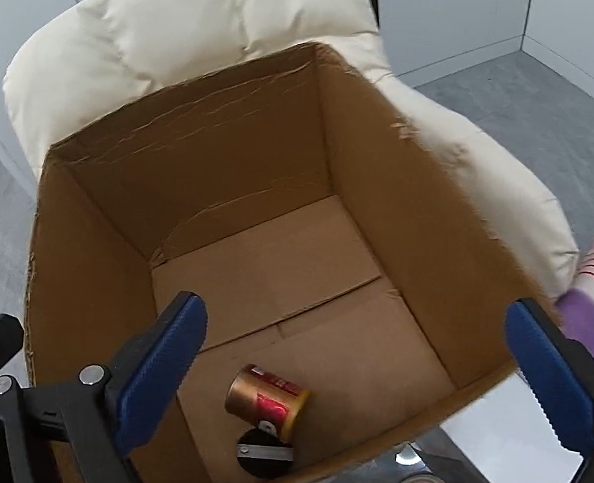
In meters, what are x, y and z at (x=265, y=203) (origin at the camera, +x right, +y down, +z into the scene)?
(-0.039, -0.045, 0.447)

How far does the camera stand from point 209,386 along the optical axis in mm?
366

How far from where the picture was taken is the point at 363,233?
0.417 m

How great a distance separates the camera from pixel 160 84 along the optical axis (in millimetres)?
432

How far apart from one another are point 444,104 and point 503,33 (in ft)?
1.560

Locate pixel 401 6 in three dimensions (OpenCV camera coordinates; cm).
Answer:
(29.6, -70.2, 91.4)

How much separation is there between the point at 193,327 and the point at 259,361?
0.924ft

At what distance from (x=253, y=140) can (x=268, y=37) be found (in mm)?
175

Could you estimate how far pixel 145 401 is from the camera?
0.079 m

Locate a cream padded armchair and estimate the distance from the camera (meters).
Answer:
(209,26), 0.409 meters

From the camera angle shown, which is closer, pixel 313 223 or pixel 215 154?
pixel 215 154

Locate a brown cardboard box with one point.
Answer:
(400, 199)

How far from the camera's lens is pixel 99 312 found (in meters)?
0.289

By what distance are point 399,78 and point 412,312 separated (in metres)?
1.030

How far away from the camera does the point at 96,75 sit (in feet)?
1.247

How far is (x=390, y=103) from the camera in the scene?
0.227 meters

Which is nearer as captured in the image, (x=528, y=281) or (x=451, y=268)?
(x=528, y=281)

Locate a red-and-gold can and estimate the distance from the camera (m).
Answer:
(267, 398), 0.297 m

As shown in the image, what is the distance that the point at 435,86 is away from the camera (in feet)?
3.889

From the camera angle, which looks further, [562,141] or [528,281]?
[562,141]
